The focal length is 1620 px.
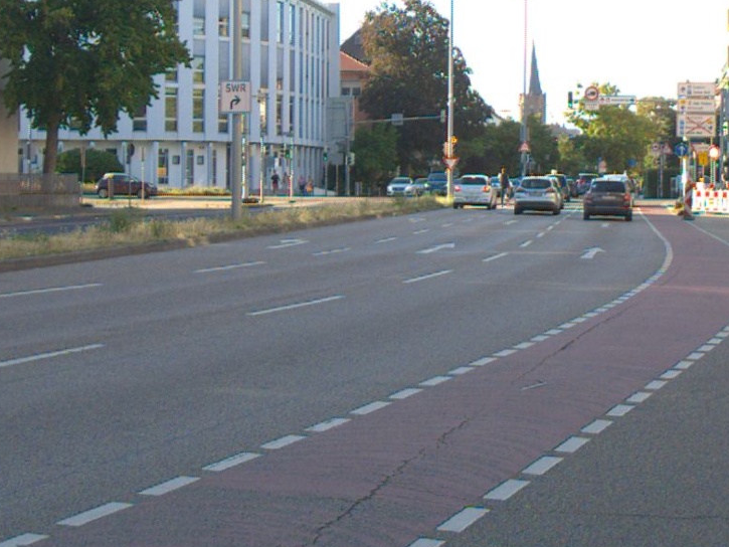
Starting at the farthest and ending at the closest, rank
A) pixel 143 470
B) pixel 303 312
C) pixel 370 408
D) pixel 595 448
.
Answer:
1. pixel 303 312
2. pixel 370 408
3. pixel 595 448
4. pixel 143 470

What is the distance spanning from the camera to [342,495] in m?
7.72

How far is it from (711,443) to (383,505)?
8.82 feet

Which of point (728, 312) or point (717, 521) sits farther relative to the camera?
point (728, 312)

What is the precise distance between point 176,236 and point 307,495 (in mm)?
23474

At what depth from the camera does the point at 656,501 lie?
777cm

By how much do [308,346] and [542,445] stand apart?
16.4 ft

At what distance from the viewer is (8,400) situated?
412 inches

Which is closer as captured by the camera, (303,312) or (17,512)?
(17,512)

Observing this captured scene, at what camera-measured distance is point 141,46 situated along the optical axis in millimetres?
67797

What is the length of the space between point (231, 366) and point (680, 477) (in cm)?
478

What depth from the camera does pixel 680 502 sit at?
7.81m

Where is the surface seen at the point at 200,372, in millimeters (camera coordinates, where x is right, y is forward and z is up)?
(-1203, 12022, -689)

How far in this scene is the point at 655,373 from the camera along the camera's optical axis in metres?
12.5

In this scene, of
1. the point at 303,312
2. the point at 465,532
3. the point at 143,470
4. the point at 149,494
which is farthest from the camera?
the point at 303,312

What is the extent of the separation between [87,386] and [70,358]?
5.14ft

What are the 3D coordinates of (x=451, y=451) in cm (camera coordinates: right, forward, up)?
(48, 895, -92)

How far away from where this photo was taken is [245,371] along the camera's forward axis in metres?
12.1

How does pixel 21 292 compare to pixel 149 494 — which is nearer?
pixel 149 494

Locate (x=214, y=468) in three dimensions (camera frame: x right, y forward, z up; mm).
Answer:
(-756, 8310, -935)

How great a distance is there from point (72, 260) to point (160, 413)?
14683 mm

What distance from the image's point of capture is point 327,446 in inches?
351

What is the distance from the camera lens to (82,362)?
41.0 feet
